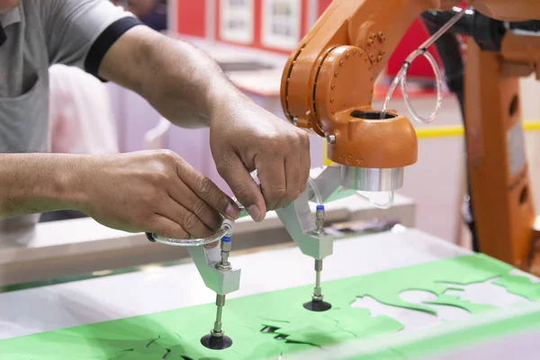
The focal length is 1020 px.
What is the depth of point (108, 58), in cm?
147.7
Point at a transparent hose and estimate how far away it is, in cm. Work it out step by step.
Pixel: (436, 70)
Edge pixels: (383, 118), (462, 8)
Size in pixels = sqrt((462 - 383)^2 + (118 - 8)^2) = 135 px
Actual size ≈ 16.1 cm
Depth = focal length * actual size / size in pixels = 1020 * 16.1 / 135 = 121.6 cm
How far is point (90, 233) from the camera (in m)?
1.373
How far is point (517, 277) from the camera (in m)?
1.377
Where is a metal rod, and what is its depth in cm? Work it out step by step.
Pixel: (218, 320)
Edge pixels: (217, 336), (220, 295)
Size in pixels = sqrt((220 - 217)^2 + (336 - 295)^2) = 41 px
Actual size ≈ 4.6 cm
Depth = focal length * actual size / size in pixels = 1020 * 4.6 / 41 = 114.4 cm
